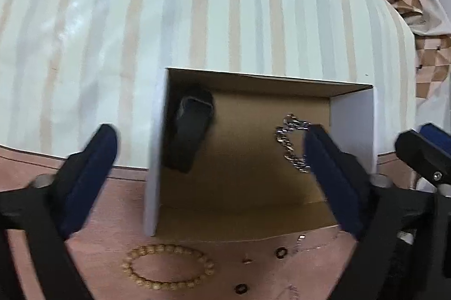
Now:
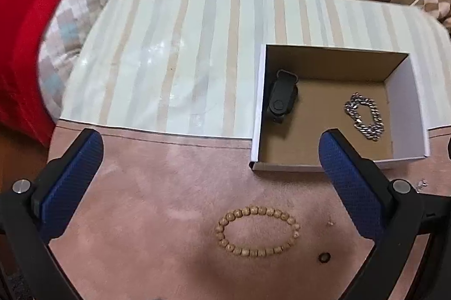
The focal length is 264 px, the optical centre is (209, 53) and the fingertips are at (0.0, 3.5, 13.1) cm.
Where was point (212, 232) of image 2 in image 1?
[119, 267]
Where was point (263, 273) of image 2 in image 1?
out of view
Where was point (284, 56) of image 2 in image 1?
[195, 79]
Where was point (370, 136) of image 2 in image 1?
[302, 168]
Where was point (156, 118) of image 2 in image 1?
[39, 137]
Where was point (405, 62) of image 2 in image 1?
[364, 92]
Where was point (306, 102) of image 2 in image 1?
[224, 124]
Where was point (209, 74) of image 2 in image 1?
[99, 80]
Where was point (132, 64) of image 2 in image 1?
[10, 59]
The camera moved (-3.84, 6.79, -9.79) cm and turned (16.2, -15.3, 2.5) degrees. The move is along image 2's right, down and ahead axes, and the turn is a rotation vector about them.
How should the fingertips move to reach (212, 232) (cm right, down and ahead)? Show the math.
In image 1: (119, 267)
Lens distortion: too large to triangulate
Estimated depth ≈ 23.3 cm
Right of the camera ≈ 0.3 cm
Down from the camera ≈ 18.9 cm
From the fingertips = (right, down, depth) - fingertips = (0.3, 18.9, 23.3) - (0.0, 3.5, 13.1) = (0.3, 15.4, 10.2) cm
Is that point where the fingertips would close? no
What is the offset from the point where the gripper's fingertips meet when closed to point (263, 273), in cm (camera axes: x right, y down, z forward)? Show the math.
In image 1: out of view, so can't triangulate
Estimated depth ≈ 20.0 cm
Right of the camera ≈ 5.7 cm
Down from the camera ≈ 23.1 cm
From the fingertips = (right, down, depth) - fingertips = (5.7, 23.1, 20.0) - (0.0, 3.5, 13.1) = (5.7, 19.6, 6.9) cm
Is that point where the fingertips would close? no
